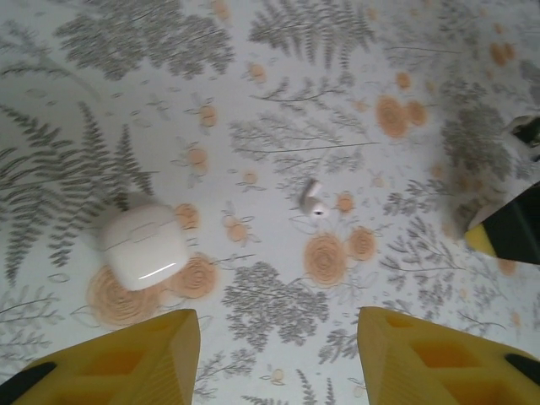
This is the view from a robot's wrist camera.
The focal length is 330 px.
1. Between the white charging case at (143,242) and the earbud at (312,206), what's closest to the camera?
the white charging case
